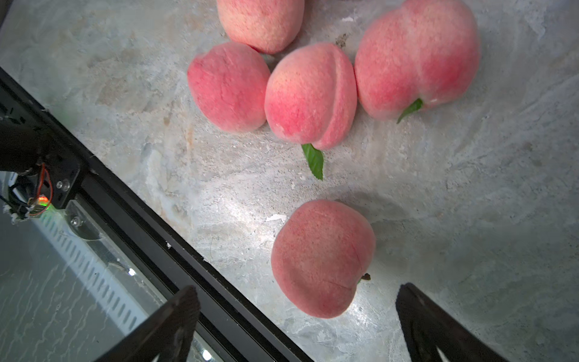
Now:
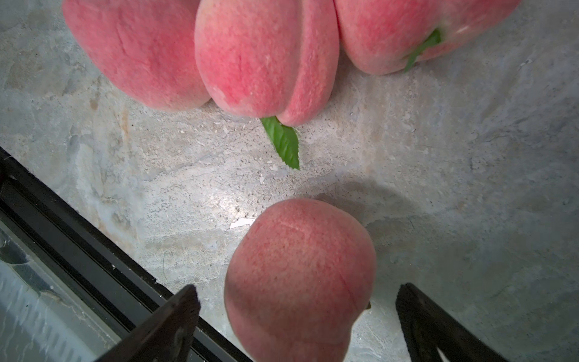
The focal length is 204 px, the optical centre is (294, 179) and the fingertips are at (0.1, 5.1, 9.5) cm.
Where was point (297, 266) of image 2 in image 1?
[326, 237]
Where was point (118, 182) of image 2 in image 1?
[180, 181]
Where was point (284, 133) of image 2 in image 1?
[315, 154]
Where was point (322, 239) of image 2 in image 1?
[341, 222]
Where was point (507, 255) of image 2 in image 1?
[471, 252]
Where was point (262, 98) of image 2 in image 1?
[308, 133]
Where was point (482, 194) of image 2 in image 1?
[454, 206]
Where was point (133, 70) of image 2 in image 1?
[223, 108]
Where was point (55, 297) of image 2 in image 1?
[120, 268]
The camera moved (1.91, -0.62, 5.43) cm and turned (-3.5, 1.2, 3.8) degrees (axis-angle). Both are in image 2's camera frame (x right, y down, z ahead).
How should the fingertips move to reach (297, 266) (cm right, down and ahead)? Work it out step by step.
Same point in image 1: (326, 237)
Lens distortion: small
Corrected for the turn = (326, 237) rotated by (3.5, -1.2, -3.8) degrees = (324, 222)
Disparity in y = 222 - 266 = -44 px
Pixels from centre = 222 - 179 = 43 px
Depth = (focal length * move down - pixels from centre * move ahead) / disparity = (204 * (-0.62) - 43 * 5.43) / (-44) = (-126.48 - 233.49) / (-44) = -359.97 / (-44) = 8.2 cm
Right of the camera: about 0.1 cm
Down from the camera: about 3.3 cm
From the fingertips = (right, down, depth) - fingertips = (0.1, 3.3, 8.2) - (0.1, 5.1, 9.5) = (0.0, -1.8, -1.3) cm
Between the fingers? no
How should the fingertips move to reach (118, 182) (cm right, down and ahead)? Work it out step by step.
Same point in image 1: (180, 181)
Lens distortion: small
Corrected for the turn = (180, 181) rotated by (3.5, -1.2, -3.8) degrees = (174, 176)
Disparity in x = 174 - 118 = 56 px
Pixels from centre = 174 - 294 = -120 px
Depth = (focal length * move right - pixels from centre * move ahead) / disparity = (204 * 1.91 - (-120) * 5.43) / 56 = (389.64 - (-651.6)) / 56 = 1041.24 / 56 = 18.6 cm
Right of the camera: about -16.2 cm
Down from the camera: about 0.3 cm
From the fingertips = (right, down, depth) - fingertips = (-16.2, 0.3, 18.6) - (0.1, 5.1, 9.5) = (-16.3, -4.8, 9.1) cm
Between the fingers? no
